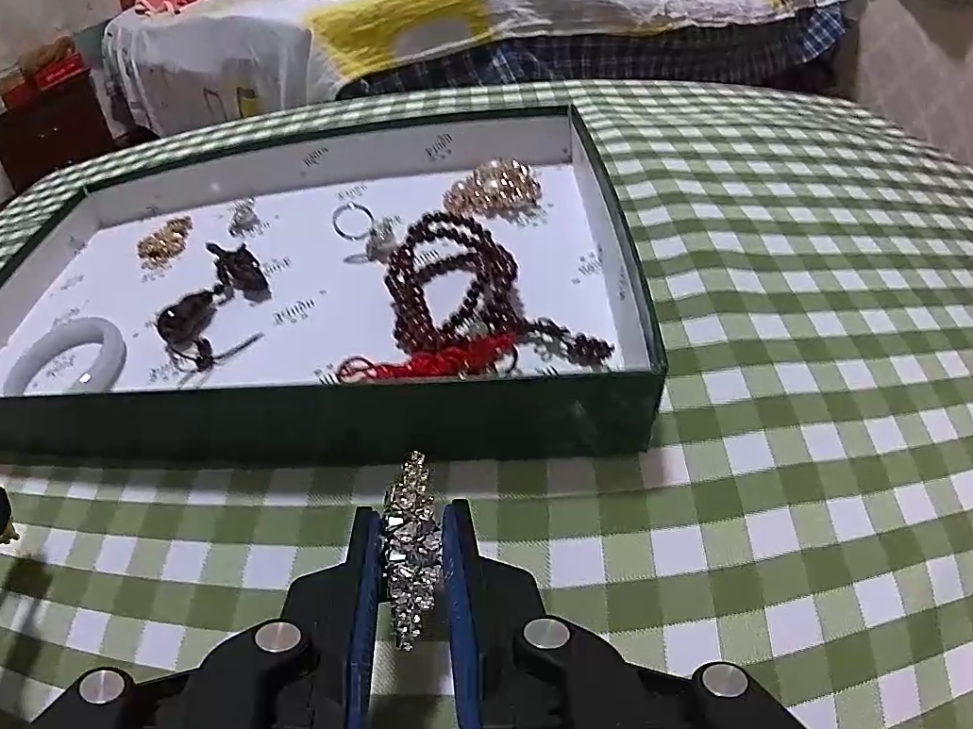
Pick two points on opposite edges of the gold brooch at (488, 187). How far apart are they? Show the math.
True size ≈ 4.5 cm
Endpoints: (451, 187), (540, 187)
Apparent size = 540 - 451 = 89 px
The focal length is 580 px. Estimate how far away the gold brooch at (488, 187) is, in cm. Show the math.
Distance from the camera = focal length · true size / apparent size = 580 · 4.5 / 89 = 29.3 cm
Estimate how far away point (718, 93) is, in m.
0.421
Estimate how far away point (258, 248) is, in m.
0.289
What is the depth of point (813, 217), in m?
0.241
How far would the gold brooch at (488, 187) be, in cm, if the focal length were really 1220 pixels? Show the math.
Distance from the camera = focal length · true size / apparent size = 1220 · 4.5 / 89 = 61.7 cm
